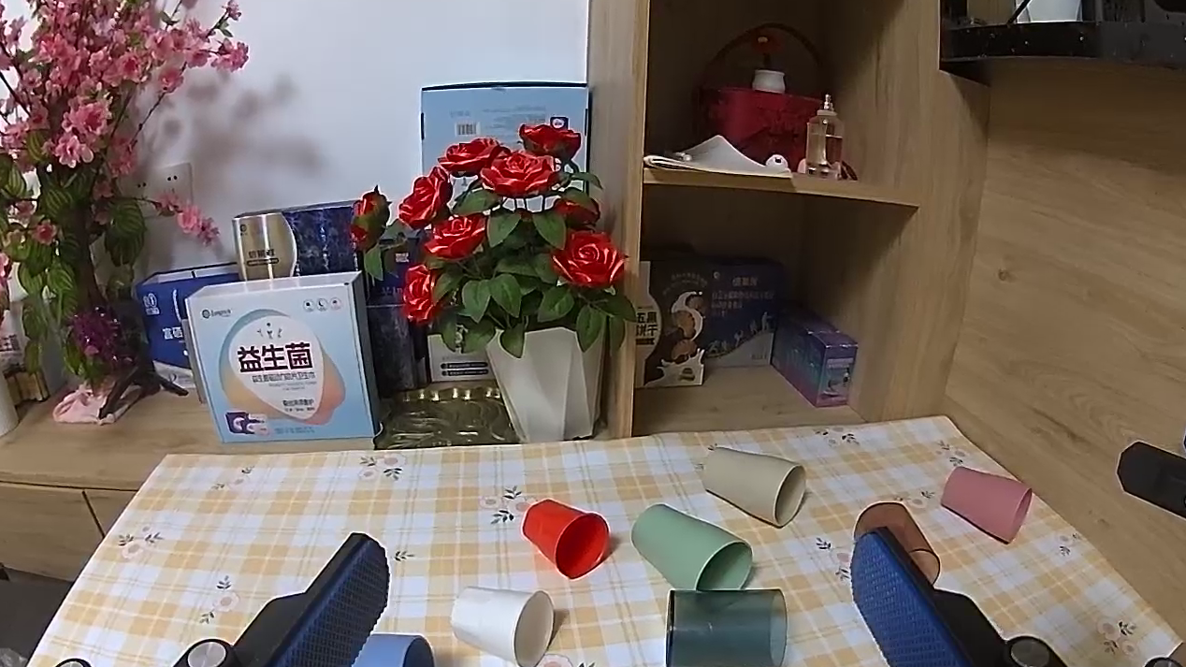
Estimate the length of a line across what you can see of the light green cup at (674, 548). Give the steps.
Physical span ~ 11.9 cm
Opposite edges: (631, 531), (747, 576)
Span in the image = sqrt((747 - 631)**2 + (576 - 531)**2) = 124 px
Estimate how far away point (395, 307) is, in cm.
86.2
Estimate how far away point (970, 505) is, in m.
0.588
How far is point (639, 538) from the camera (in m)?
0.541
